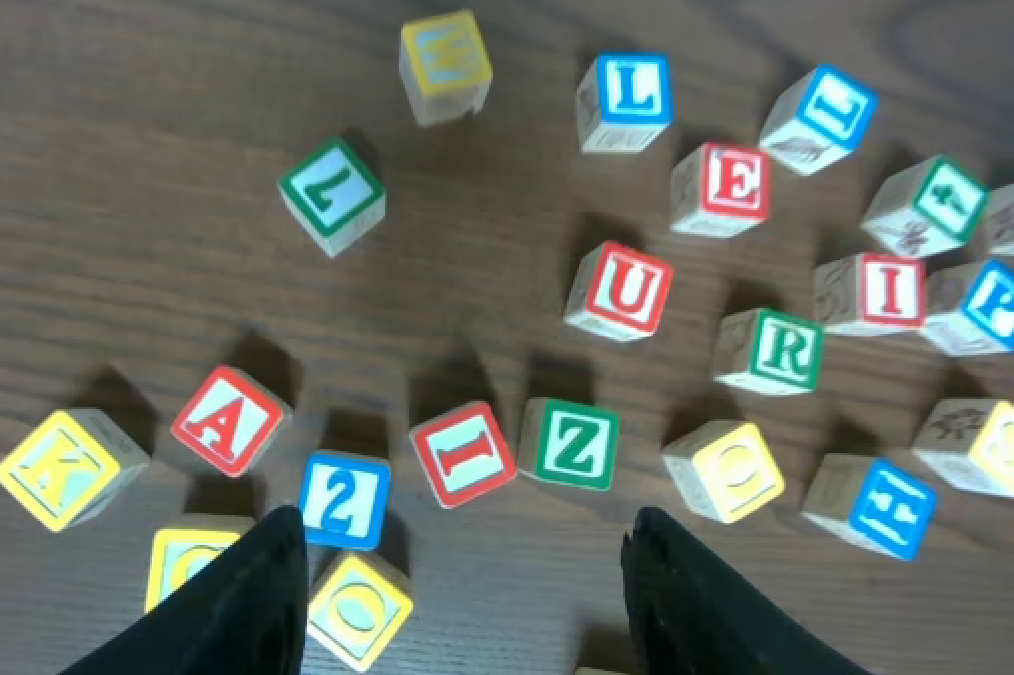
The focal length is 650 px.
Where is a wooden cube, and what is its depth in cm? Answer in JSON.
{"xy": [362, 604], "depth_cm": 22.5}
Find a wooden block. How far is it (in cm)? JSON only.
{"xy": [983, 444], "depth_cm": 26.3}
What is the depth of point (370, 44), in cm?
28.5
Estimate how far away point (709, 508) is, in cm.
25.3
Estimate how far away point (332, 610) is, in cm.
22.3
